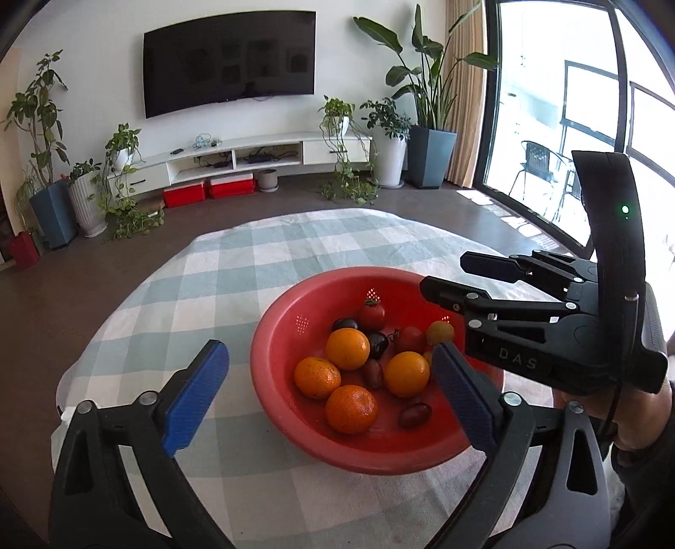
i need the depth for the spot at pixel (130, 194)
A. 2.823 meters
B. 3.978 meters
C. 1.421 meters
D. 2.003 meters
C

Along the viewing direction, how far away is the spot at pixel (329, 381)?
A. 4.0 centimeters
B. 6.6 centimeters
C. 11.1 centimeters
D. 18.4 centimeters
D

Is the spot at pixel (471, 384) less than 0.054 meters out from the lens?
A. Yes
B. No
B

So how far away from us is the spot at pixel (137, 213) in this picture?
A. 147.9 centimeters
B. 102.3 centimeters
A

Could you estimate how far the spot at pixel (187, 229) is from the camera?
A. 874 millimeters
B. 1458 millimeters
B

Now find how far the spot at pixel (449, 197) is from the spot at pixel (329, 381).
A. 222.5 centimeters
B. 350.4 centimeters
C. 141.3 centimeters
A

